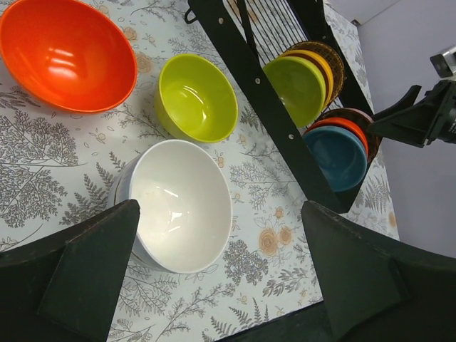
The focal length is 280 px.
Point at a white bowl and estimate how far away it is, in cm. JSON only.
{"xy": [178, 184], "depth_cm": 29.9}
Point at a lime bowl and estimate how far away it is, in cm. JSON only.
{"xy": [195, 101], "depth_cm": 37.9}
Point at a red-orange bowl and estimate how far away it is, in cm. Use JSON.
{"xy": [64, 51], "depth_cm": 27.0}
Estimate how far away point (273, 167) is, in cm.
46.7
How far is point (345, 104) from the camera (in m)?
0.619
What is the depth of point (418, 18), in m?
0.747
